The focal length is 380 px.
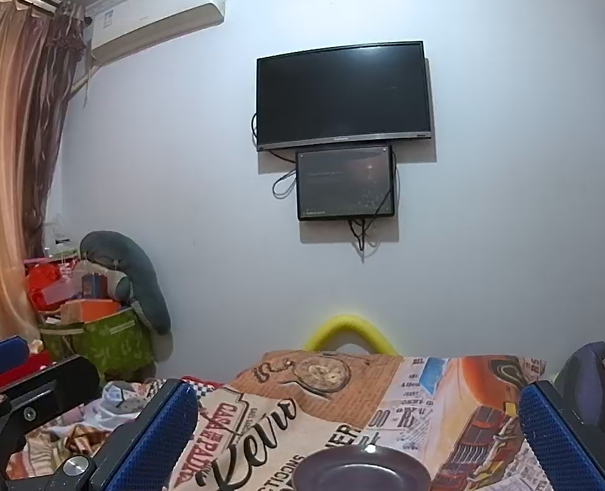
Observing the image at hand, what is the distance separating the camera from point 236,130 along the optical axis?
1703mm

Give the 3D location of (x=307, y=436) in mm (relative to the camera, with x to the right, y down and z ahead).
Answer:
(1, 337, 618)

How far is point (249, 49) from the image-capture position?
1.670m

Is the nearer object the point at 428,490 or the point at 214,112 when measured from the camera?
the point at 428,490

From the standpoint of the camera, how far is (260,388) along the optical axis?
77.2cm

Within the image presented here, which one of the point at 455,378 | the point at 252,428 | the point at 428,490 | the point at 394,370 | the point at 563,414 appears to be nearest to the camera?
the point at 563,414

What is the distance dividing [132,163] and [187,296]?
30.12 inches

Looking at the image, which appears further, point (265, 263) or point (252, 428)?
point (265, 263)

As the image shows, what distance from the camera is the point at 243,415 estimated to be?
0.682m

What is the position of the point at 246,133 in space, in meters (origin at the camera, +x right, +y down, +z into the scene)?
(-0.262, -0.509, 1.690)

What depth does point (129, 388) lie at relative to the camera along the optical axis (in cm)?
87.7

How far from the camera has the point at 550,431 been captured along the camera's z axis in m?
0.082

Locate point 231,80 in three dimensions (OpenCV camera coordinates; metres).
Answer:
(-0.358, -0.789, 1.700)

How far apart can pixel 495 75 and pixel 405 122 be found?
1.575 ft

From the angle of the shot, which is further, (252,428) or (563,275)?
(563,275)

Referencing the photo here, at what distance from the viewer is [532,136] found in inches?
53.84

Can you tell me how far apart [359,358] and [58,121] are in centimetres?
215.2

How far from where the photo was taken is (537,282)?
1394mm

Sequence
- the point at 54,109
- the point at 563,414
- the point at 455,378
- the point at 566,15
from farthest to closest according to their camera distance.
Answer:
the point at 54,109 > the point at 566,15 > the point at 455,378 > the point at 563,414

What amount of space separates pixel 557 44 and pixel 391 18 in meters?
0.786

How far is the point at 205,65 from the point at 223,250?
932 mm

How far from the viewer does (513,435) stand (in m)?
0.523

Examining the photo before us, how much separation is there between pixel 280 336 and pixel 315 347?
178 millimetres
